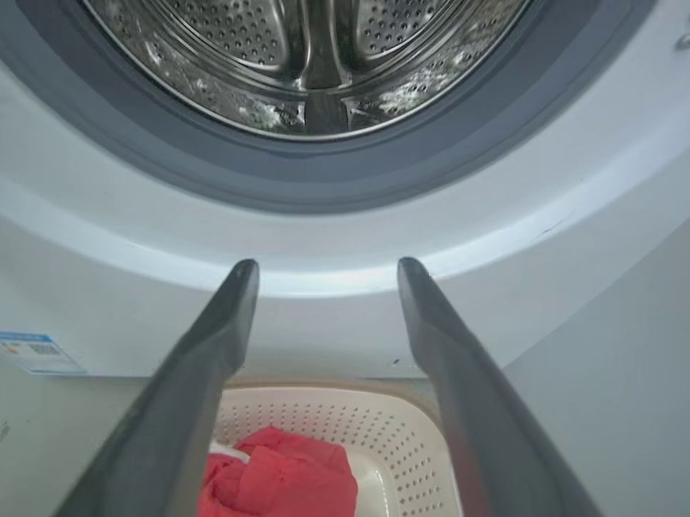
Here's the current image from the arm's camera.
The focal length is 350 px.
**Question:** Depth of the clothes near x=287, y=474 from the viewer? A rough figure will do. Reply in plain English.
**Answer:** The range from the camera to the clothes near x=287, y=474 is 318 millimeters.

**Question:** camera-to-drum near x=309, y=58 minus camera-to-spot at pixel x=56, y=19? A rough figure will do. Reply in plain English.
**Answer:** The extra depth of the drum near x=309, y=58 over the spot at pixel x=56, y=19 is 350 millimeters.

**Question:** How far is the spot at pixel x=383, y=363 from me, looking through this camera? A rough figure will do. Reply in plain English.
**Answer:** The depth of the spot at pixel x=383, y=363 is 432 millimeters.

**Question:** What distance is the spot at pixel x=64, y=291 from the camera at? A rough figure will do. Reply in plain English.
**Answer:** The distance from the camera to the spot at pixel x=64, y=291 is 282 millimeters.

